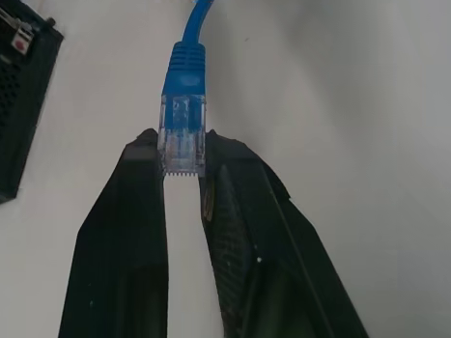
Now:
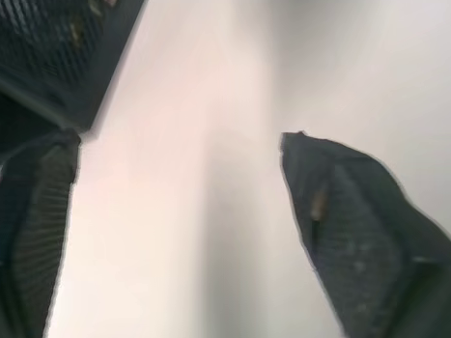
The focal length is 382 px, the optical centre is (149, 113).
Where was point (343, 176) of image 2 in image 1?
on the gripper
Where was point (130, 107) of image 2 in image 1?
[54, 162]
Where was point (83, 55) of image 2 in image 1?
out of view
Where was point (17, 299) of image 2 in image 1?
on the gripper
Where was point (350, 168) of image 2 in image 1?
on the gripper
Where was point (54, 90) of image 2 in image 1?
out of view
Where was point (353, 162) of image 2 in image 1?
on the gripper
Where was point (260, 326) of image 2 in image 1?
out of view
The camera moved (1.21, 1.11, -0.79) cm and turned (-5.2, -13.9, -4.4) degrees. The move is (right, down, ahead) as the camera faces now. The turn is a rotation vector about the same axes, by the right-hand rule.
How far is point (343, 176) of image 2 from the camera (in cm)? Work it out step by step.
In image 1: it moves with the camera, so can't triangulate
Depth by eye: about 7.1 cm
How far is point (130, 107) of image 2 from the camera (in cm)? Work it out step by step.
In image 1: (54, 162)
Lens distortion: small
With the camera's turn undone = (54, 162) rotated by (5.2, 13.9, 4.4) degrees = (147, 122)
Parallax in x = 147 - 130 = 17 px
Pixels from centre = 147 - 149 = -2 px
Depth = (focal length * move right - pixels from centre * move ahead) / parallax = (382 * 1.21 - (-2) * (-0.79)) / 17 = (462.22 - 1.58) / 17 = 460.64 / 17 = 27.1 cm
